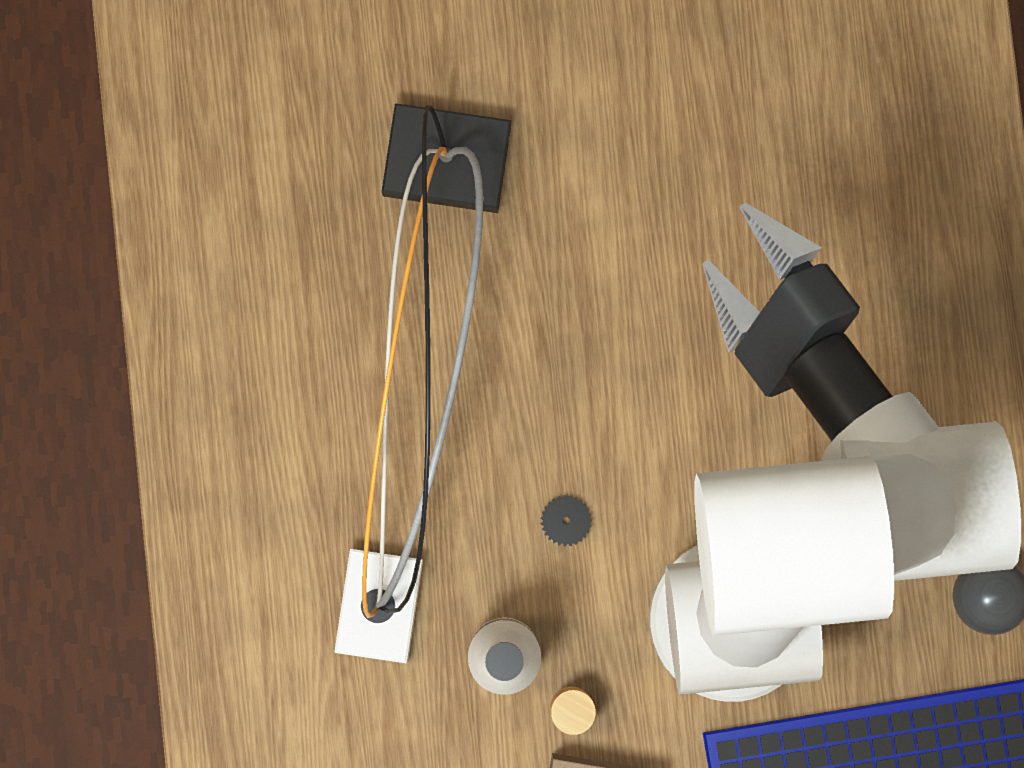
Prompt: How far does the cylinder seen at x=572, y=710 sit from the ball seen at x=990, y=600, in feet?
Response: 1.2 ft

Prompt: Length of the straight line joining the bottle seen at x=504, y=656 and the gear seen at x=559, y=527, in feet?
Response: 0.8 ft

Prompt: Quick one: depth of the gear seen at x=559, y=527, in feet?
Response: 7.3 ft

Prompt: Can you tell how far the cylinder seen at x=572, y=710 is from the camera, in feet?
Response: 7.1 ft

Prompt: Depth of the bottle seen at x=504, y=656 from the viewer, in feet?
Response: 6.6 ft

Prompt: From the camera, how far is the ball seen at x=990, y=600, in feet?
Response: 7.1 ft

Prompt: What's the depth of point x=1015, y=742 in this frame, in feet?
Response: 7.3 ft

